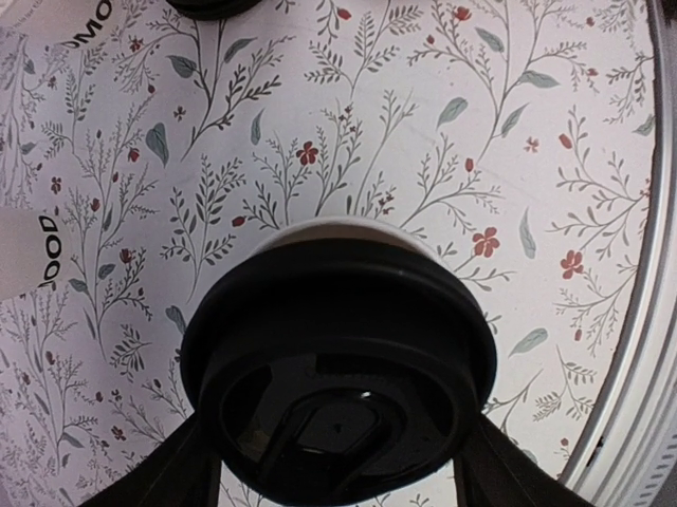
The depth of point <374, 128> is 21.2 cm.
Point <40, 326> is at a depth of 27.1 cm.
The range from the camera to point <560, 428> is 20.6 cm.
Point <372, 267> has a depth from the camera of 7.3 cm.
Of the pair point <295, 483> and point <386, 220>, the one farther out is point <386, 220>.
Measured from the camera, point <413, 469> is 8.9 cm away.
